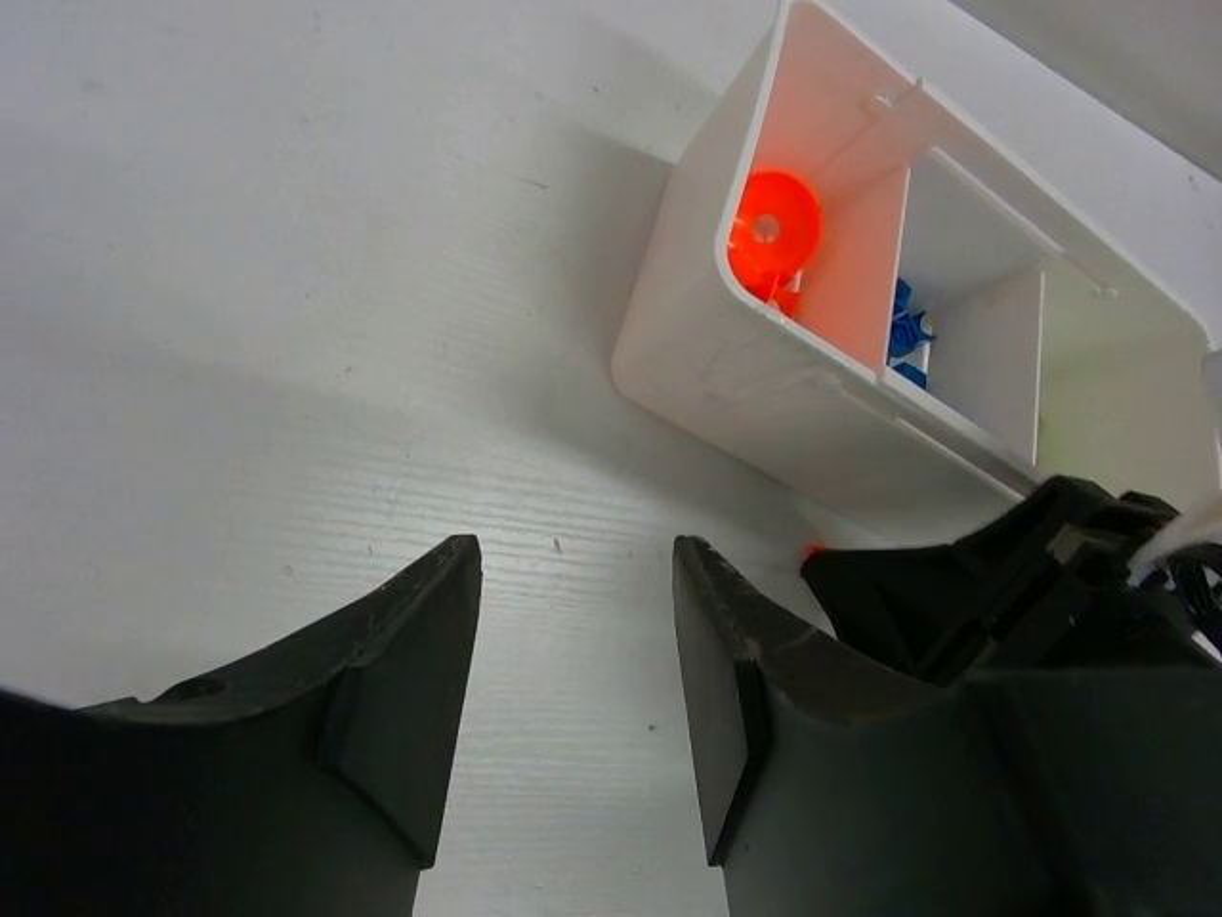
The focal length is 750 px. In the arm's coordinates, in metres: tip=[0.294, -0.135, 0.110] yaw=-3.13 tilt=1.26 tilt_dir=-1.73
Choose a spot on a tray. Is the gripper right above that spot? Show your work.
Tray: at (707, 344)
Where the gripper would land: (441, 618)
Offset right in the picture ≈ 0.063 m
Offset up in the picture ≈ 0.082 m
Picture right, in the arm's axes = (cos(yaw), sin(yaw)) = (cos(-3.13), sin(-3.13)) = (-1.000, -0.012)
Picture up, in the arm's axes = (-sin(yaw), cos(yaw)) = (0.012, -1.000)
Move = offset right × picture right + offset up × picture up = 0.063 × (-1.000, -0.012) + 0.082 × (0.012, -1.000) = (-0.062, -0.083) m
Goal = tip + move = (0.294, -0.135) + (-0.062, -0.083) = (0.232, -0.218) m
Distance to move = √((-0.062)² + (-0.083)²) = 0.104 m
Lined up (within 0.02 m)? 0.104 ≥ 0.02, so no
